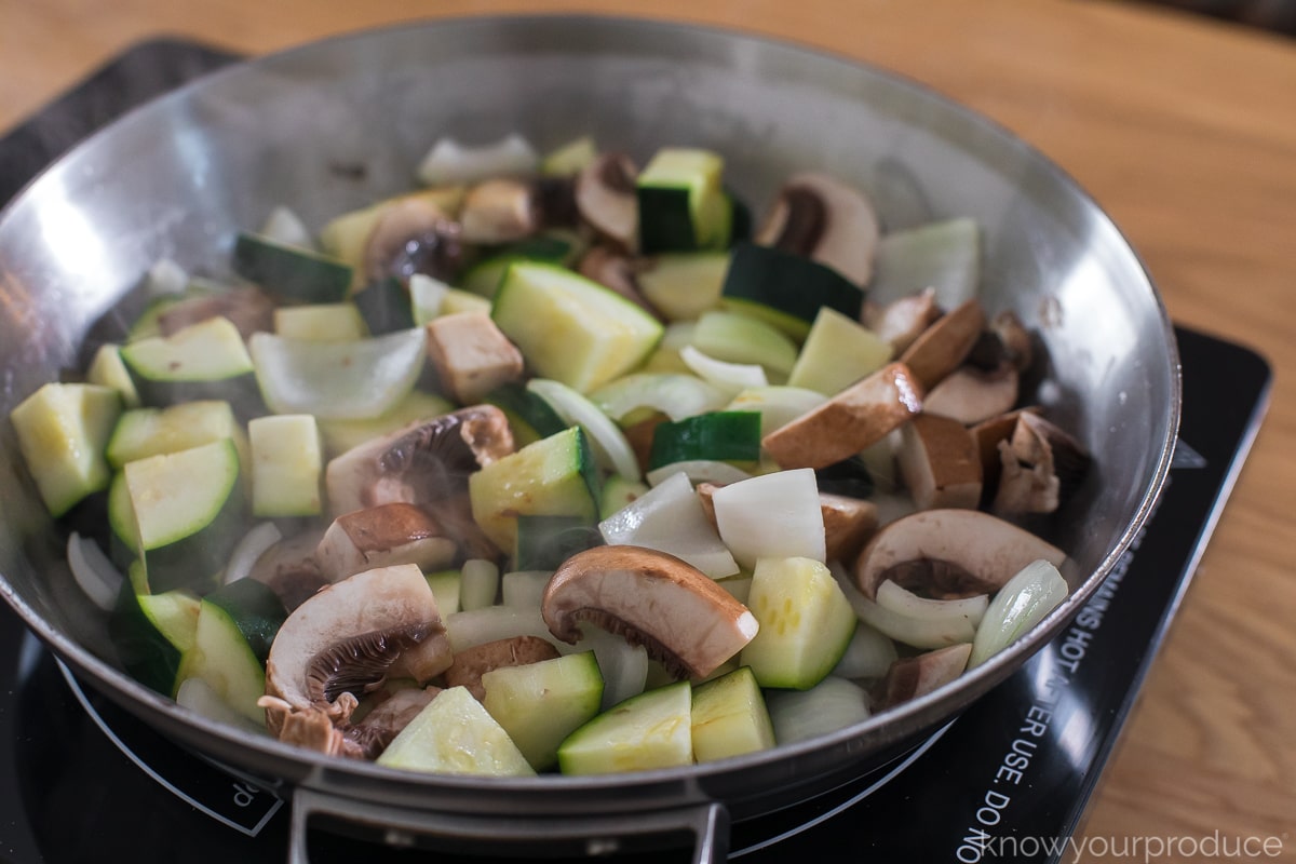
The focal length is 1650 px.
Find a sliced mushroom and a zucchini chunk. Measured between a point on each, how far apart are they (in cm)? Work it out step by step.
Sliced mushroom: pixel (649, 608), depth ≈ 38.8 cm
Zucchini chunk: pixel (571, 325), depth ≈ 47.3 cm
Gap across the image ≈ 7.5 cm
Depth gap = 47.3 - 38.8 = 8.5 cm
Total distance = sqrt(gap across the image^2 + depth gap^2) = sqrt(7.5^2 + 8.5^2) = 11.3 cm
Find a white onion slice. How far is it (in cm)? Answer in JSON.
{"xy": [337, 374], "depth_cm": 47.3}
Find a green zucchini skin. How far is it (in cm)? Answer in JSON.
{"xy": [788, 283], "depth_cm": 49.2}
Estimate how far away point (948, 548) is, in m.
0.426
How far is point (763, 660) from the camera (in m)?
0.402
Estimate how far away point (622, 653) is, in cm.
40.1
